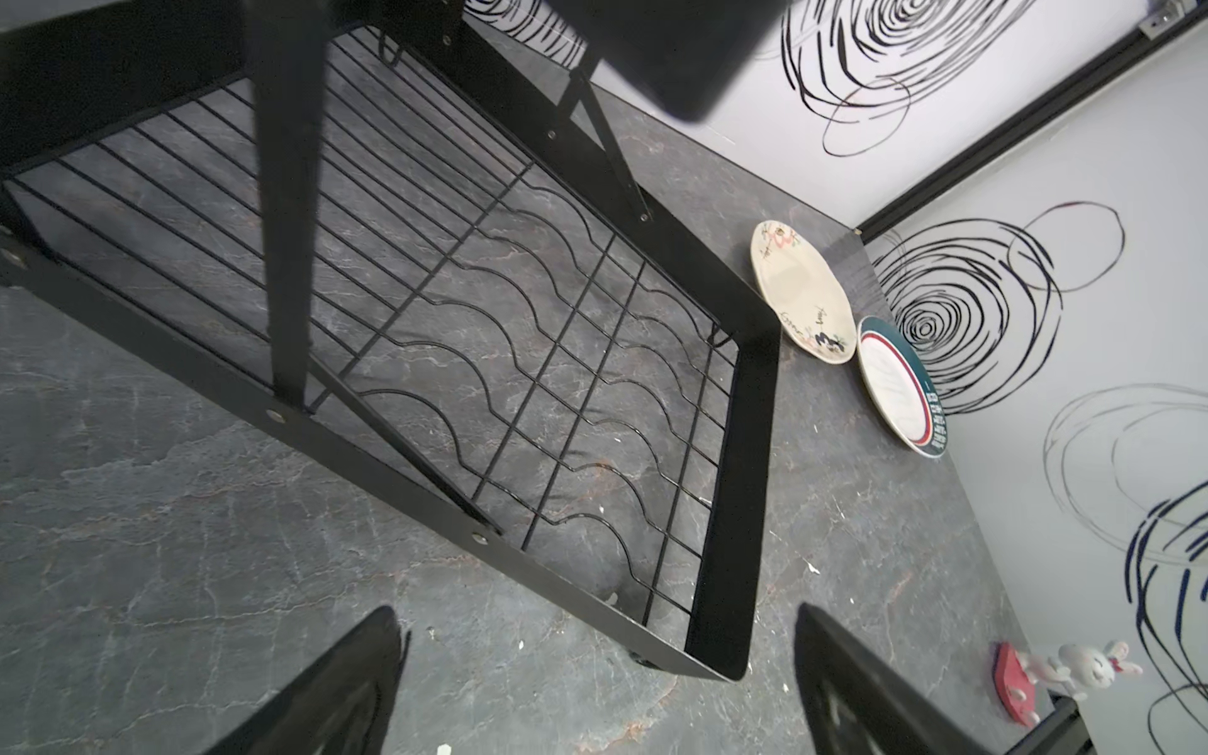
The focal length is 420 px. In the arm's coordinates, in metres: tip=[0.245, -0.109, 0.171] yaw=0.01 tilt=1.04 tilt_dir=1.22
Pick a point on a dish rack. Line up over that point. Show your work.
Dish rack: pixel (729, 510)
Where the gripper would land: (433, 624)
Error right in the picture ≈ 0.183 m
Error up in the picture ≈ 0.064 m
Picture right, in the arm's axes = (cos(yaw), sin(yaw)) = (cos(0.01), sin(0.01)) = (1.000, 0.010)
Picture up, in the arm's axes = (-sin(yaw), cos(yaw)) = (-0.010, 1.000)
Move = error right × picture right + error up × picture up = 0.183 × (1.000, 0.010) + 0.064 × (-0.010, 1.000) = (0.182, 0.066) m
Goal = tip + move = (0.245, -0.109) + (0.182, 0.066) = (0.427, -0.043) m
Length of the move = √(0.182² + 0.066²) = 0.194 m
Already lined up (within 0.02 m)? 0.194 ≥ 0.02, so no
